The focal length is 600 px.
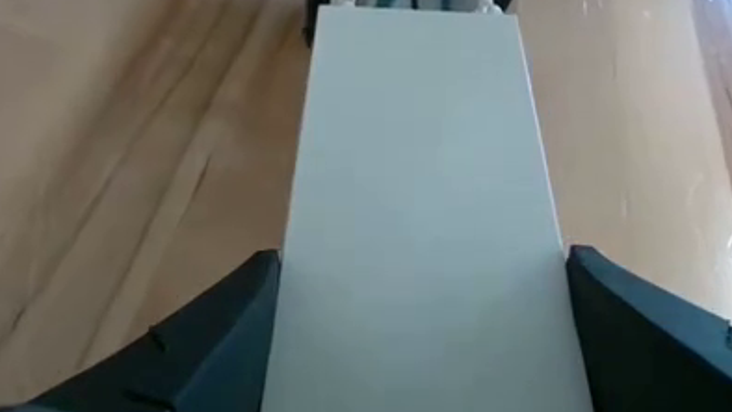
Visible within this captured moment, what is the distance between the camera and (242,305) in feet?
0.27

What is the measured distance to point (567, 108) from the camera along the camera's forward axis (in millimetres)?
214

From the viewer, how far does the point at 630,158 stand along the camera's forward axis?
206mm

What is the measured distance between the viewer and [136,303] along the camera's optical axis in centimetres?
14.6

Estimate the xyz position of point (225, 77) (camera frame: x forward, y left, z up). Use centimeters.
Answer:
(19.0, 4.4, 4.1)

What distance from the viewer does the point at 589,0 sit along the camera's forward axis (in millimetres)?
256

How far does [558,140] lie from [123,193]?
0.14 m

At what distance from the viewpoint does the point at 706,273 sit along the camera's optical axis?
0.19 meters

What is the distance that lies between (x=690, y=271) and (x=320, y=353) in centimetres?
14.4

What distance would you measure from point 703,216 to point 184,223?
0.17m

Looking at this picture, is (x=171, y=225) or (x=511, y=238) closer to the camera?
(x=511, y=238)

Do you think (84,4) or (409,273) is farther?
(84,4)

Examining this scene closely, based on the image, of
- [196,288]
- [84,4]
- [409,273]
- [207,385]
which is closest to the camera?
[207,385]

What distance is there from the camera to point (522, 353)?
90 millimetres

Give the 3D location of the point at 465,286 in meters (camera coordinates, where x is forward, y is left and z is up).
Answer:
(0.096, -0.016, -0.013)

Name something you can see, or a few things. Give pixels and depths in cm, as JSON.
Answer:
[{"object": "flat white lid", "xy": [420, 221], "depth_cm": 10.3}]

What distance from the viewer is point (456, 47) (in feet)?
0.42

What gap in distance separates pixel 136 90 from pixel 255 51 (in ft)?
0.13
